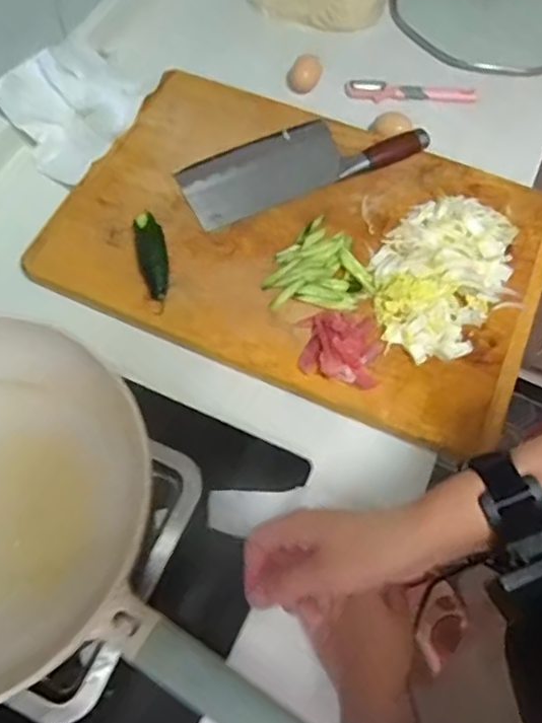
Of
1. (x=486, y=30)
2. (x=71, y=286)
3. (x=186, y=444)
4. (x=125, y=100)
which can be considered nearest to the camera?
(x=186, y=444)

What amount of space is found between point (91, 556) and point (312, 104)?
0.66 meters

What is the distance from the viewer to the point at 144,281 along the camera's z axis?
694 millimetres

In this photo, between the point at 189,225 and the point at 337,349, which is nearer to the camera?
the point at 337,349

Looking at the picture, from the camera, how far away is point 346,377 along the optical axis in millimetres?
639

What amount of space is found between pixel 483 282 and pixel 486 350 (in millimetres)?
77

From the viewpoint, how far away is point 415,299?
0.67 m

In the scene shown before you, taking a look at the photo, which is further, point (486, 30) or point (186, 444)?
point (486, 30)

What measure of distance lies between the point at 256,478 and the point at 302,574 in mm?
216

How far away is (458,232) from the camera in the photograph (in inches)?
27.81

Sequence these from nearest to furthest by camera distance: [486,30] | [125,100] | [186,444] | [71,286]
1. [186,444]
2. [71,286]
3. [125,100]
4. [486,30]

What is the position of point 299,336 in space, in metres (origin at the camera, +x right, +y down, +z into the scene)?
(0.032, -0.028, 0.667)

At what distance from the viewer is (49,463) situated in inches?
22.04

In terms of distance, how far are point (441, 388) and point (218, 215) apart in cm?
32.9

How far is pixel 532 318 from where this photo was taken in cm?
69.7

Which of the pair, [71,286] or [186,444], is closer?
[186,444]

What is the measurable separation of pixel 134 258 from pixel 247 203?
0.509 ft

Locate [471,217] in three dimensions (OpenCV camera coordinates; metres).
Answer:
(0.232, -0.167, 0.708)

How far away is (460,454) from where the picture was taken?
62.3 cm

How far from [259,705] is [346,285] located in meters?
0.43

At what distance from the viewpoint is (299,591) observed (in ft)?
1.27

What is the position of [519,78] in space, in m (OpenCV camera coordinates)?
(0.351, -0.401, 0.864)

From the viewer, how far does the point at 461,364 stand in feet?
2.14
